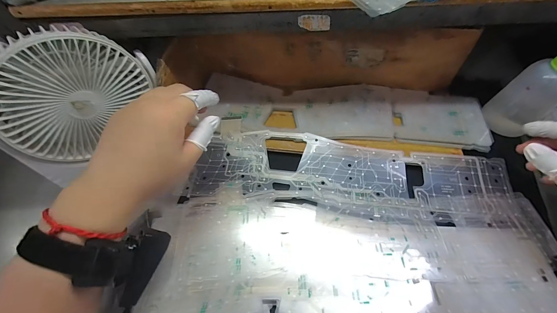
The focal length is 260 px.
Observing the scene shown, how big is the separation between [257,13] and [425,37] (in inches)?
9.88

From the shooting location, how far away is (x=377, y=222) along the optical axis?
1.048 ft

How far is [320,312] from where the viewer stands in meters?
0.266

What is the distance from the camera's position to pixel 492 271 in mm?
278

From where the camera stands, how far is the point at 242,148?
0.386 m

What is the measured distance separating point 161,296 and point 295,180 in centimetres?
21.0

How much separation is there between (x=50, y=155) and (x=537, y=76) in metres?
0.633

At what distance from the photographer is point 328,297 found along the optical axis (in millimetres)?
274

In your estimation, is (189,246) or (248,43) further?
(248,43)

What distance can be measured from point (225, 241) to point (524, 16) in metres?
0.410

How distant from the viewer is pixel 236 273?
293 mm

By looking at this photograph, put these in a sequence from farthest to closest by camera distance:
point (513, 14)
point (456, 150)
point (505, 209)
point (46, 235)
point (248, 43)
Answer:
point (248, 43), point (456, 150), point (505, 209), point (513, 14), point (46, 235)

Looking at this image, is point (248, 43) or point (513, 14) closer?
point (513, 14)

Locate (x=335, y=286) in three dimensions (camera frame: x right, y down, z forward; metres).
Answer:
(0.063, 0.142, 0.279)

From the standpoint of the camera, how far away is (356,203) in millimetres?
335

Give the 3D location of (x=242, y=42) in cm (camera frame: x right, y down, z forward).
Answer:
(-5.8, -18.4, 41.3)

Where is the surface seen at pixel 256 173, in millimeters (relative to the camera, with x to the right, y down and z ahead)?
(-31, 24, 367)

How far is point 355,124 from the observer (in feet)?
1.294

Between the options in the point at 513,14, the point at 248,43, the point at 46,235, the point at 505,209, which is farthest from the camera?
the point at 248,43

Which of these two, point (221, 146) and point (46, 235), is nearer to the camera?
point (46, 235)

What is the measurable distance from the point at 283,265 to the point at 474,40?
393 millimetres

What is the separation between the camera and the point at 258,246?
30.7 centimetres

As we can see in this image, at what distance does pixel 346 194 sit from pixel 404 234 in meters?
0.082
